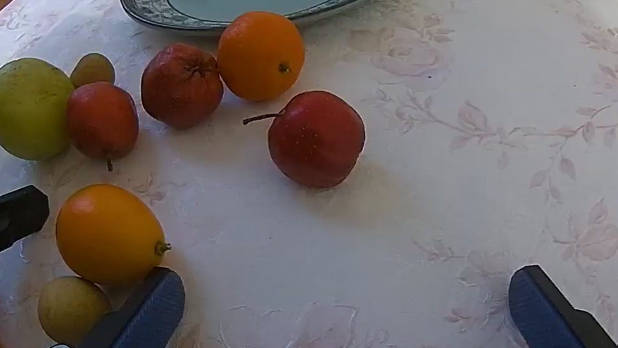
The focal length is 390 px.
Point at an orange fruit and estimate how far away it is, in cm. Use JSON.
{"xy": [259, 54], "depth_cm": 13.9}
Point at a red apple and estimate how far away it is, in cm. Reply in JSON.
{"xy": [316, 137], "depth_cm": 11.7}
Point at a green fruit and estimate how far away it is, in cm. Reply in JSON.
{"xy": [28, 92], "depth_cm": 11.6}
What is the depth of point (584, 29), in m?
0.200
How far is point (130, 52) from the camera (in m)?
0.182
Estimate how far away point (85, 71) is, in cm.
14.7
